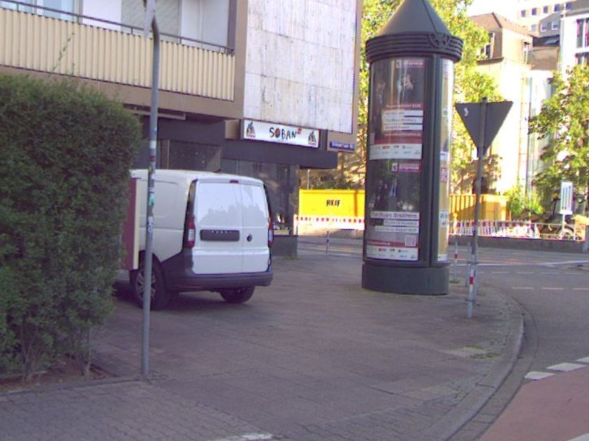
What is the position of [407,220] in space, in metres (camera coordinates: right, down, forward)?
(1.90, 0.01, 14.37)

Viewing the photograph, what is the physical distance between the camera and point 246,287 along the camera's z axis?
11481 millimetres

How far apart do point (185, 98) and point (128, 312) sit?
6683mm

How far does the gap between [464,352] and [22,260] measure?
201 inches

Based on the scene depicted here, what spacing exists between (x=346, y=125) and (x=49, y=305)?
1839 centimetres

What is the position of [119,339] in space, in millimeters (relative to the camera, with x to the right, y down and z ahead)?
(-1819, 1192, 8175)

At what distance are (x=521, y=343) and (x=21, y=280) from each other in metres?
6.12

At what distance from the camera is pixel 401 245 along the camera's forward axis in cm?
1441

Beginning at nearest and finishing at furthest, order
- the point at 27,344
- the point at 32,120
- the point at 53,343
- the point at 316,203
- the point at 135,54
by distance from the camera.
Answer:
1. the point at 32,120
2. the point at 53,343
3. the point at 27,344
4. the point at 135,54
5. the point at 316,203

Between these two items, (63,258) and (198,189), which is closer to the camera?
(63,258)

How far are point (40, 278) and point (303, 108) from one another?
55.3ft

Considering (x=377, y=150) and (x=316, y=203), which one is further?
(x=316, y=203)

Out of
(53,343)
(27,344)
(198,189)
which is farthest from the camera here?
(198,189)

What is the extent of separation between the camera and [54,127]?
6.14 metres

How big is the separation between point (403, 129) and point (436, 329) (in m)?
4.93

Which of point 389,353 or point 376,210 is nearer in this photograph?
point 389,353

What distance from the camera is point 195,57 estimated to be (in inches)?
619

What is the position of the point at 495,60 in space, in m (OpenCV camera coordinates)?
(16.55, -12.96, 70.69)

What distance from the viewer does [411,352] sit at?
28.7 feet

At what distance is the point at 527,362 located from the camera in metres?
8.85

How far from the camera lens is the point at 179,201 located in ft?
33.5

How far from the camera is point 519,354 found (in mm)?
9356

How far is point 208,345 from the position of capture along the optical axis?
8.24 meters
